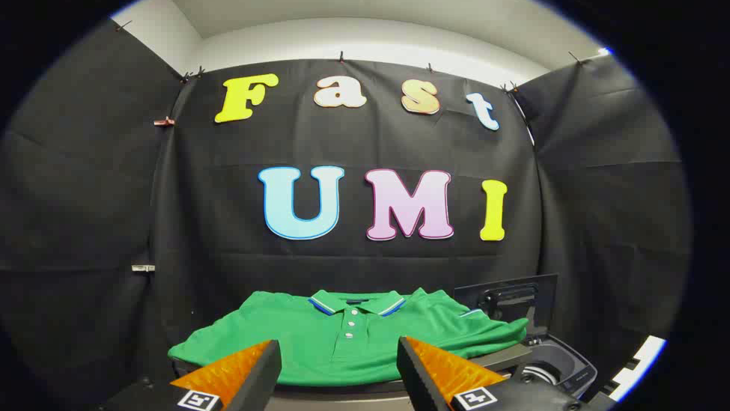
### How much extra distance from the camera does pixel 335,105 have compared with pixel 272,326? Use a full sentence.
The depth offset of pixel 335,105 relative to pixel 272,326 is 74.2 centimetres.

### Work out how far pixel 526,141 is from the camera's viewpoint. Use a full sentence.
The distance between the lens and pixel 526,141 is 112.8 centimetres.

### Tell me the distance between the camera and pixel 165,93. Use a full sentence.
The depth of pixel 165,93 is 71.8 centimetres.

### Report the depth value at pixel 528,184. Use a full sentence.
Pixel 528,184 sits 107.7 centimetres from the camera.

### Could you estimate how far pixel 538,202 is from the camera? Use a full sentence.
The photo places pixel 538,202 at a depth of 106.8 centimetres.

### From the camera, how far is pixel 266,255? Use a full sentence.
From the look of it, pixel 266,255 is 84.8 centimetres from the camera.

